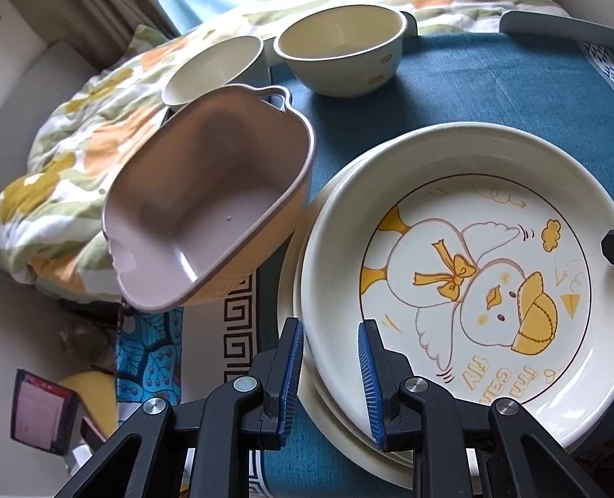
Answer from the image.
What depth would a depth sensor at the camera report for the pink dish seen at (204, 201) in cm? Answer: Depth: 24.0cm.
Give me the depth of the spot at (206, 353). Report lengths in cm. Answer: That's 18.8cm.
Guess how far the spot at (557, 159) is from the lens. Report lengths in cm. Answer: Roughly 11.8cm from the viewpoint.
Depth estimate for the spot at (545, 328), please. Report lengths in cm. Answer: It's about 11.2cm away.
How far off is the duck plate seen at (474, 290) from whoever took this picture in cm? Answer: The depth is 13.2cm.
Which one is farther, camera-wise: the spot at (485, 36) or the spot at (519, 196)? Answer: I'd go with the spot at (485, 36).
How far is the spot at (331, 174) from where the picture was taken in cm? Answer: The spot at (331, 174) sits about 21.3cm away.
